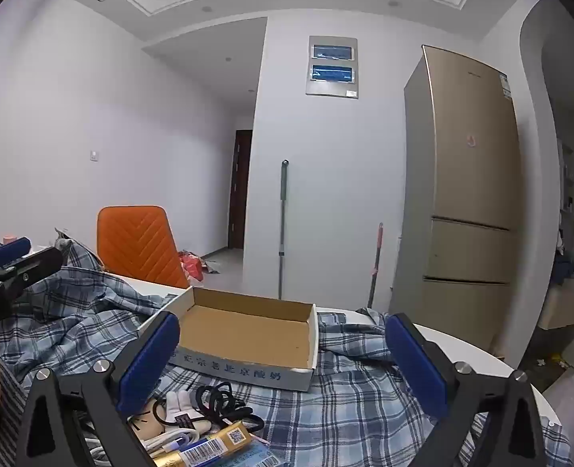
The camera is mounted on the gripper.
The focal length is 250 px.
### Of the point at x=295, y=346 and the point at x=247, y=95, is the latter farther from the camera?
Yes

### closer to camera: the point at x=378, y=374 or the point at x=129, y=58?
The point at x=378, y=374

### the point at x=219, y=60 vs the point at x=187, y=209, which is further away
The point at x=187, y=209

### From the camera, how far is the point at x=154, y=100?
2.0 m

### How far is the point at x=295, y=346 from the point at x=154, y=100?
2.7 m

### I'd like to know the distance between the point at x=187, y=209 and the point at x=219, y=60.
1.9 m

### how far apart the point at x=378, y=374 and the point at x=129, y=58
2.7 m

